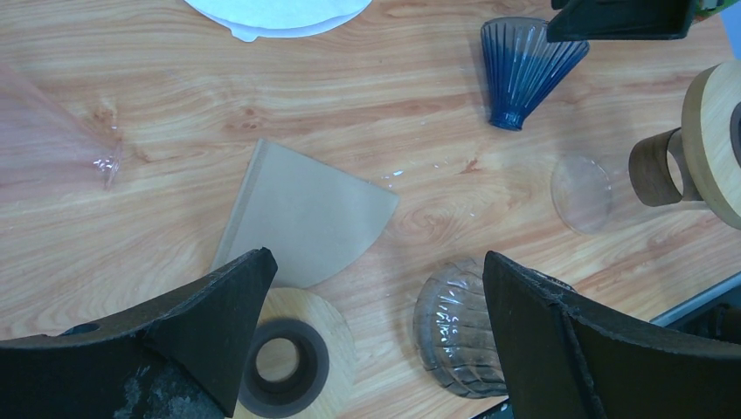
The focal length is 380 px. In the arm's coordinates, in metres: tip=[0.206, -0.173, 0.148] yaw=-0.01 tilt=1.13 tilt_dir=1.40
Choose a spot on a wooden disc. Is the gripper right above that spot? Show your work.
Wooden disc: pixel (714, 92)
Where the gripper would land: (309, 273)
Error right in the picture ≈ 0.233 m
Error up in the picture ≈ 0.118 m
Picture right, in the arm's axes = (cos(yaw), sin(yaw)) = (cos(-0.01), sin(-0.01)) = (1.000, -0.010)
Picture up, in the arm's axes = (-sin(yaw), cos(yaw)) = (0.010, 1.000)
Move = error right × picture right + error up × picture up = 0.233 × (1.000, -0.010) + 0.118 × (0.010, 1.000) = (0.234, 0.116) m
Target = tip + move = (0.206, -0.173) + (0.234, 0.116) = (0.440, -0.057) m
Distance to move = √(0.234² + 0.116²) = 0.261 m
Lined up (within 0.02 m)? 0.261 ≥ 0.02, so no
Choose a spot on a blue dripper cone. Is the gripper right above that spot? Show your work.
Blue dripper cone: pixel (529, 61)
Where the gripper would land: (309, 273)
Error right in the picture ≈ 0.166 m
Error up in the picture ≈ 0.181 m
Picture right, in the arm's axes = (cos(yaw), sin(yaw)) = (cos(-0.01), sin(-0.01)) = (1.000, -0.010)
Picture up, in the arm's axes = (-sin(yaw), cos(yaw)) = (0.010, 1.000)
Move = error right × picture right + error up × picture up = 0.166 × (1.000, -0.010) + 0.181 × (0.010, 1.000) = (0.168, 0.179) m
Target = tip + move = (0.206, -0.173) + (0.168, 0.179) = (0.374, 0.006) m
Distance to move = √(0.168² + 0.179²) = 0.245 m
Lined up (within 0.02 m)? 0.245 ≥ 0.02, so no
